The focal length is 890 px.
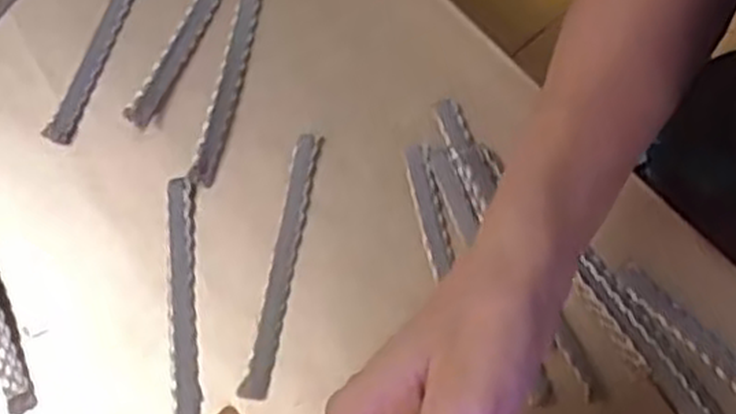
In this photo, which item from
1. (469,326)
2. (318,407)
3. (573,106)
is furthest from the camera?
(318,407)

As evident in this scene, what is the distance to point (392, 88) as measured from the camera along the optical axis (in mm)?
485

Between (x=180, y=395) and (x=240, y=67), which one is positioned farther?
(x=240, y=67)

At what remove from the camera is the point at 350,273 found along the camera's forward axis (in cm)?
46.0

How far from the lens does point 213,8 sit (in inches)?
19.98

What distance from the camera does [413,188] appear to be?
0.47 metres

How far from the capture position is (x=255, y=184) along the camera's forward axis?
47.5 centimetres

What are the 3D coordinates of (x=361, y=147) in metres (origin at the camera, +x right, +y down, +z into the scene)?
(-0.004, -0.032, 0.480)

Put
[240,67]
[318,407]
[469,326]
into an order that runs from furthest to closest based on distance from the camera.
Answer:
[240,67]
[318,407]
[469,326]

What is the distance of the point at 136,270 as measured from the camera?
46.5 cm

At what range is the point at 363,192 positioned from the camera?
1.553 feet

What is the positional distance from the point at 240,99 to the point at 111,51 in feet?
0.27

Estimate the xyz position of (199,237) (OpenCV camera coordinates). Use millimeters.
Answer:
(-88, 16, 467)

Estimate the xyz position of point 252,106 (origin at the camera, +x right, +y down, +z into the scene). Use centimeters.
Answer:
(-6.2, -5.5, 48.4)

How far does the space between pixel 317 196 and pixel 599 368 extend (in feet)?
0.55

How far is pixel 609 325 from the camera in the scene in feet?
1.42

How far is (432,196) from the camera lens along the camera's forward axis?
18.41 inches

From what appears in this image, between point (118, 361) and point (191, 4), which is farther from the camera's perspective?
point (191, 4)

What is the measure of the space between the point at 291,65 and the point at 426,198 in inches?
4.16

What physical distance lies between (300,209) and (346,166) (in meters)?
0.03

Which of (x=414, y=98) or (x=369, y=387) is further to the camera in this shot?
(x=414, y=98)

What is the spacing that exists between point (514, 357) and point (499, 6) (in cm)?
120.0

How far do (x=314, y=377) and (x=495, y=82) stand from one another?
180 millimetres
